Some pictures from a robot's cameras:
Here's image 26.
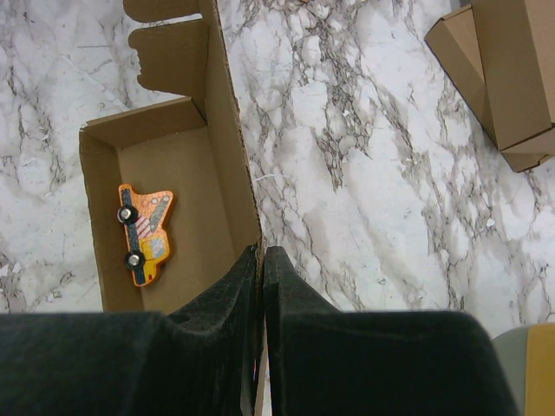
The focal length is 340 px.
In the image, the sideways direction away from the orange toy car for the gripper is right.
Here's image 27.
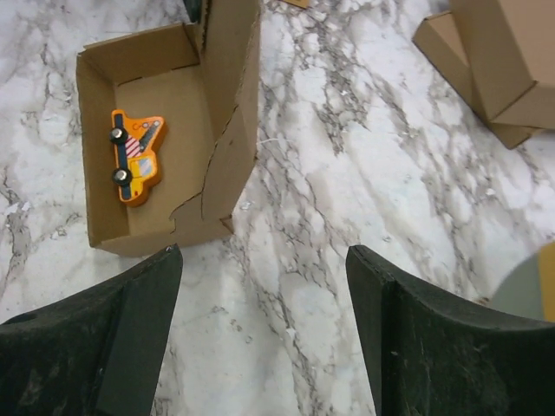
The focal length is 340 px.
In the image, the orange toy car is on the left.
